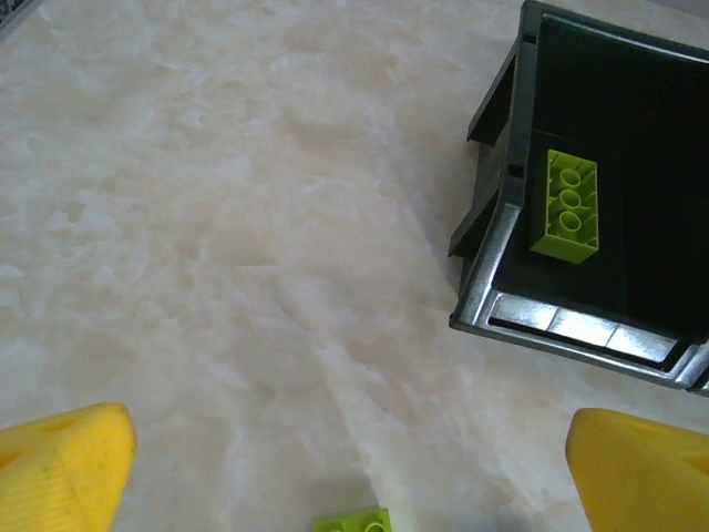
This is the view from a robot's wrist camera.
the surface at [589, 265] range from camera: 26.2 cm
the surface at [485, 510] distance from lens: 20.1 cm
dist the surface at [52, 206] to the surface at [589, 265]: 31.3 cm
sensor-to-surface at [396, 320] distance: 23.5 cm
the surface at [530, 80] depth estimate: 21.3 cm
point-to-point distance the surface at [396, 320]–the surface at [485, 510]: 9.9 cm
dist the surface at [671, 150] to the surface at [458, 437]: 21.5 cm
